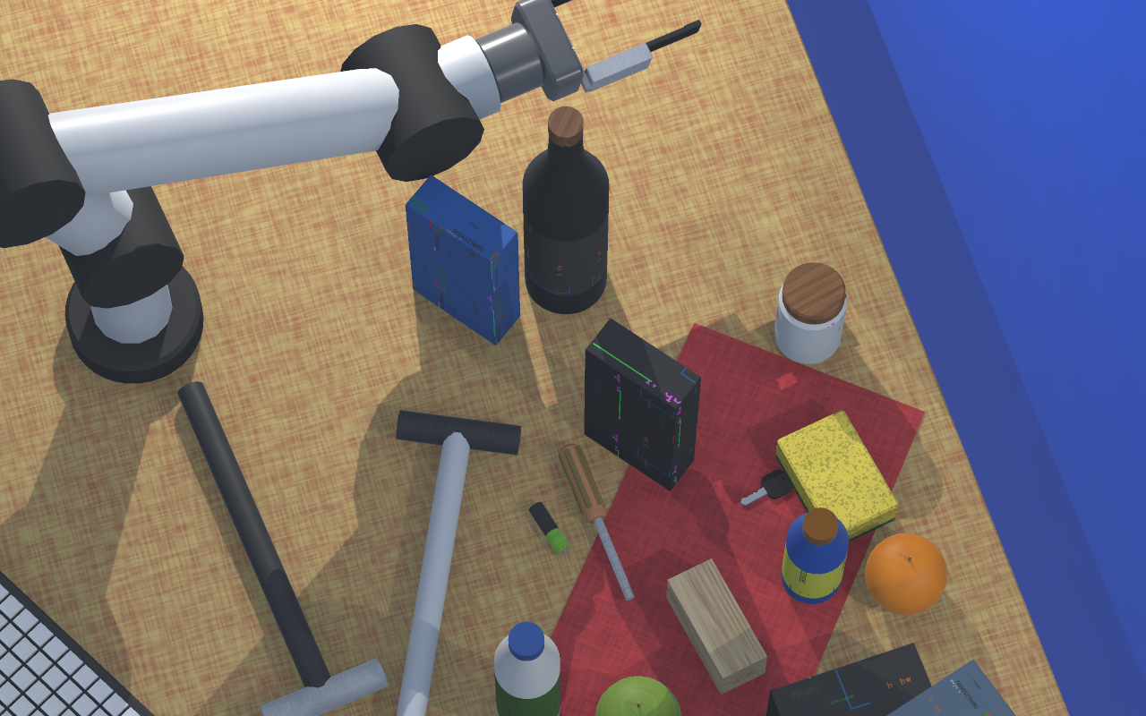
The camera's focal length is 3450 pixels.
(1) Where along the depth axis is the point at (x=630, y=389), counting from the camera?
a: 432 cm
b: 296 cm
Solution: b
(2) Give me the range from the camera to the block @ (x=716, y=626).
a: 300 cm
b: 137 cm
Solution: a
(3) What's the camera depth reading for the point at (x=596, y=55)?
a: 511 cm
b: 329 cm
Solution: b
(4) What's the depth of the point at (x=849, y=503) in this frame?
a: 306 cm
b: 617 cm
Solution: a
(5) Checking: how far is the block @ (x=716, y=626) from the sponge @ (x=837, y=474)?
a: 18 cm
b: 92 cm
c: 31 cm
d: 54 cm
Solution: a
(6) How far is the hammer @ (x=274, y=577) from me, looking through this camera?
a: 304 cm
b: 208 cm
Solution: a
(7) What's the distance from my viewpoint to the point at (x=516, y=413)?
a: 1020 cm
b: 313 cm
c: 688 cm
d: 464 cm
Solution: b
